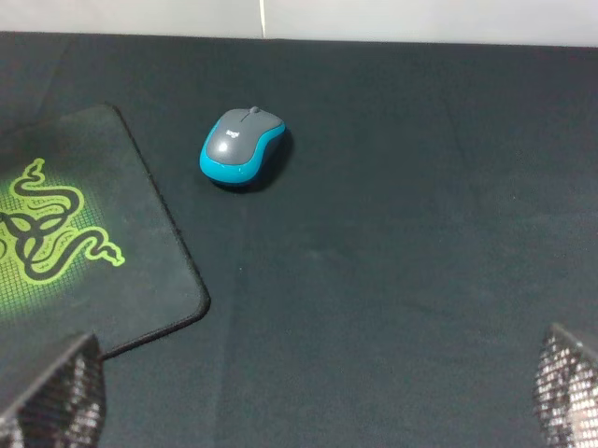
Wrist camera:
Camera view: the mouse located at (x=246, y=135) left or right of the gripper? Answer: From the hand's current position, the mouse located at (x=246, y=135) is to the left.
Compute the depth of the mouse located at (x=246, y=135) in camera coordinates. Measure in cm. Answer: The mouse located at (x=246, y=135) sits 49.0 cm from the camera.
